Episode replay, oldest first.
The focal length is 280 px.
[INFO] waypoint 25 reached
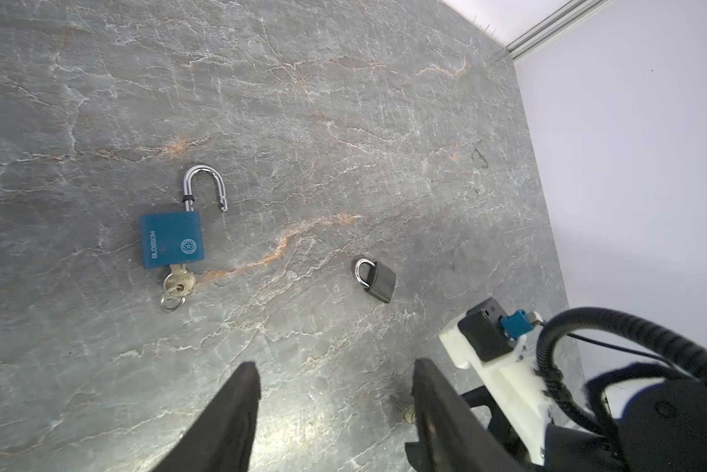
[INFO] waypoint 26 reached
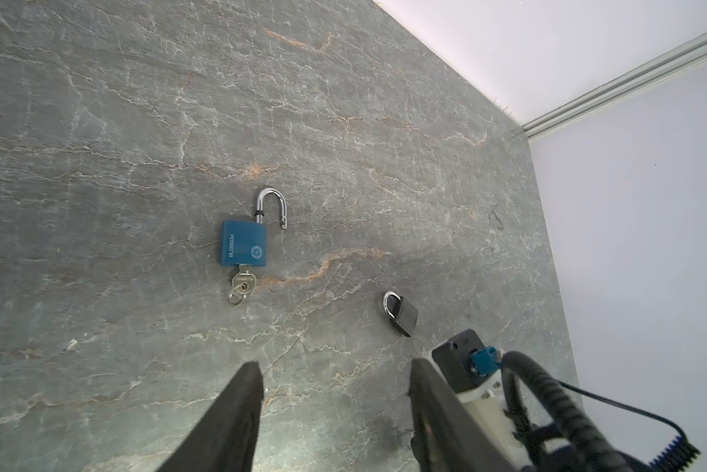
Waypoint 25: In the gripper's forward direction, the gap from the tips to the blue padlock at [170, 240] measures 10.8 cm.
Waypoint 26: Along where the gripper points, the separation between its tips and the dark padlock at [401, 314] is 17.5 cm.
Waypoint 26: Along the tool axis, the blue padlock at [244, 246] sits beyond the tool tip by 13.8 cm.
